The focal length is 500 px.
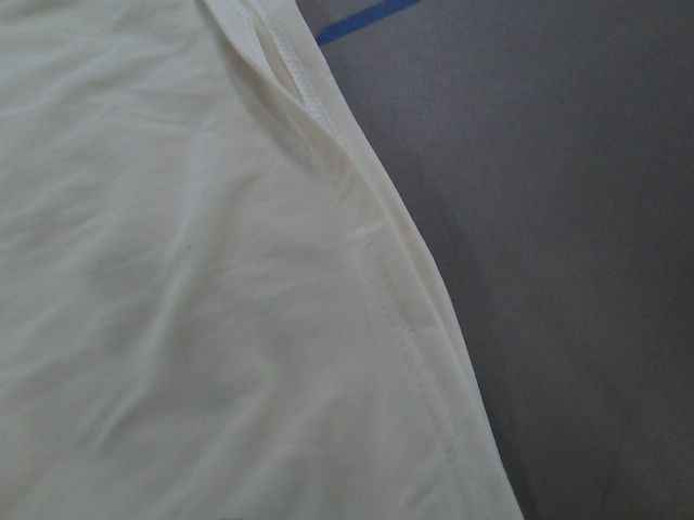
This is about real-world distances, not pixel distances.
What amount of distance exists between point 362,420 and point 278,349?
44 mm

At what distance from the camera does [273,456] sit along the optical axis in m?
0.188

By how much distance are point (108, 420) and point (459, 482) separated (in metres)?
0.140

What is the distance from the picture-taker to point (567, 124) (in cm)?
21.3

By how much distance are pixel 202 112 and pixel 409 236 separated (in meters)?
0.122

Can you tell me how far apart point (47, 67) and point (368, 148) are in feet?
0.619

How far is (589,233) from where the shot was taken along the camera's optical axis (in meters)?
0.197

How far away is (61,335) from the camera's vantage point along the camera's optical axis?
22.1 centimetres

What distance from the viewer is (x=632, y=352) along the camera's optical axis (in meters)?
0.180

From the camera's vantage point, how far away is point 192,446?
19.6 cm

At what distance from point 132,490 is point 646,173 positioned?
238 mm

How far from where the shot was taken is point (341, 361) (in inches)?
7.71

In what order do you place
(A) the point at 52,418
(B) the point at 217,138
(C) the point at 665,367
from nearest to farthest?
(C) the point at 665,367
(A) the point at 52,418
(B) the point at 217,138

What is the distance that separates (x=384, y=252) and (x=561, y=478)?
0.103m

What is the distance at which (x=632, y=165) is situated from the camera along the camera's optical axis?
20.3 cm

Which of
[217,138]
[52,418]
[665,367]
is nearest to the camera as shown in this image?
[665,367]

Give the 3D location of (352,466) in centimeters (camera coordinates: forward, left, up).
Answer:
(18.2, -0.2, -7.5)

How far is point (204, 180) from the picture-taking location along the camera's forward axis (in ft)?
0.769

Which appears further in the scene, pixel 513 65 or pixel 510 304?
pixel 513 65

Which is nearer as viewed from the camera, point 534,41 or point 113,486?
point 113,486

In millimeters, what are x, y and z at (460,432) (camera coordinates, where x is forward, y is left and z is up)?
(179, -40, -62)

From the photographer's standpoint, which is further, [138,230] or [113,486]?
[138,230]

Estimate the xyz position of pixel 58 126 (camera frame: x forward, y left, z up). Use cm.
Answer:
(25.6, 14.9, 6.8)
